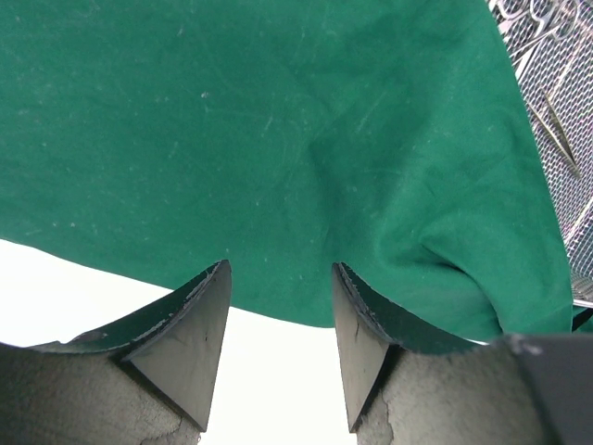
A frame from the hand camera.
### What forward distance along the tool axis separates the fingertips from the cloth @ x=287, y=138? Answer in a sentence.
Moving straight along its axis, the tool tip reaches the level of the cloth @ x=287, y=138 after 123 mm.

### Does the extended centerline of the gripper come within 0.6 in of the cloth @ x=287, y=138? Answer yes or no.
No.

